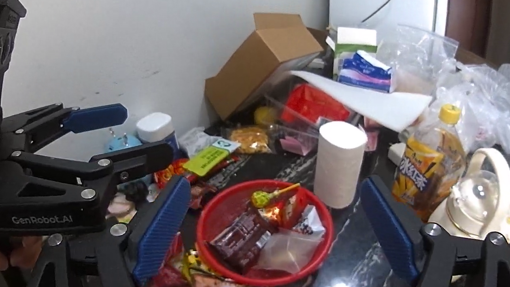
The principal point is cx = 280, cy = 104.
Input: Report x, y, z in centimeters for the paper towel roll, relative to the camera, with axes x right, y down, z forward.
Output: (9.5, 4.8, 34.6)
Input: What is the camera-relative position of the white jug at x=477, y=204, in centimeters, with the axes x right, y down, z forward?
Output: (21.5, 10.1, 18.6)
